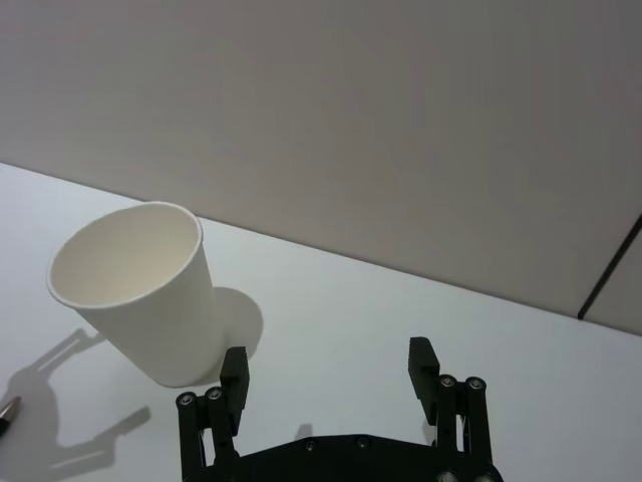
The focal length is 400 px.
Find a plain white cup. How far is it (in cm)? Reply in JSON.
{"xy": [132, 273], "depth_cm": 27.6}
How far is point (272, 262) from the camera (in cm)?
37.6
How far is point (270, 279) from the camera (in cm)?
36.1
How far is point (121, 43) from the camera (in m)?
0.31
